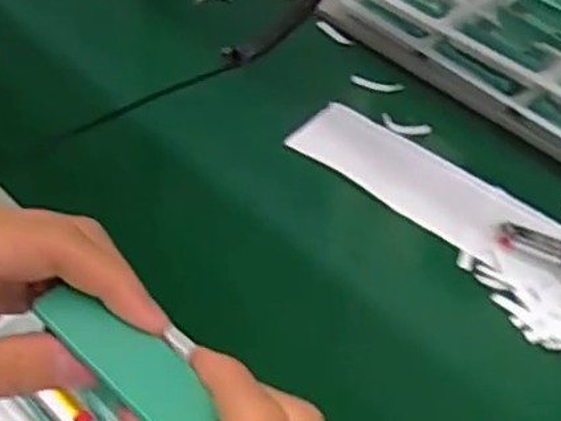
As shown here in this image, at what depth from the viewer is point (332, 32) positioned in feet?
2.70

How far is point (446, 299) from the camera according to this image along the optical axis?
1085 mm

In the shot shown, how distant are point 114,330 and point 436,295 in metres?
0.87

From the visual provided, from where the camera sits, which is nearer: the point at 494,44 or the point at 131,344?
the point at 131,344

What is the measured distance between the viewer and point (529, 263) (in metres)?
0.63

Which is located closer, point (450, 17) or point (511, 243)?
point (511, 243)

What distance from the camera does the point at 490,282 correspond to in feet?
2.01

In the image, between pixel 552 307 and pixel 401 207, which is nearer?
pixel 552 307

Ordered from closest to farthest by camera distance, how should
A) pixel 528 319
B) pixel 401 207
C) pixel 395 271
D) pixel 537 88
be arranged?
pixel 528 319
pixel 401 207
pixel 537 88
pixel 395 271

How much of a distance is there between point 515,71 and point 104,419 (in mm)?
484

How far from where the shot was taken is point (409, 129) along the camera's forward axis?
72.5 centimetres

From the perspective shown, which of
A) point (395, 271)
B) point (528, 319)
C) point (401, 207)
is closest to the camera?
point (528, 319)

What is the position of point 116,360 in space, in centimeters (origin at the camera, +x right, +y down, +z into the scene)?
(-5.3, 4.8, 25.6)

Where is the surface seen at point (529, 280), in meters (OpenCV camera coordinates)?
(0.189, 0.053, 0.623)

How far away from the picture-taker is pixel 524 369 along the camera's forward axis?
3.491 ft

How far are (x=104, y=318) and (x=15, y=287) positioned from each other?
0.04 metres

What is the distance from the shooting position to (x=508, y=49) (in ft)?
2.44

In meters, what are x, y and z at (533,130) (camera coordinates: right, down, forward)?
(0.229, -0.073, 0.730)

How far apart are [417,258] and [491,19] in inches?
15.25

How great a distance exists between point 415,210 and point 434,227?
0.02 meters

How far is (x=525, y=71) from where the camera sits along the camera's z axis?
729 millimetres

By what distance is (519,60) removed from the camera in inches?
28.96

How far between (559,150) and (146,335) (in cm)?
55.1
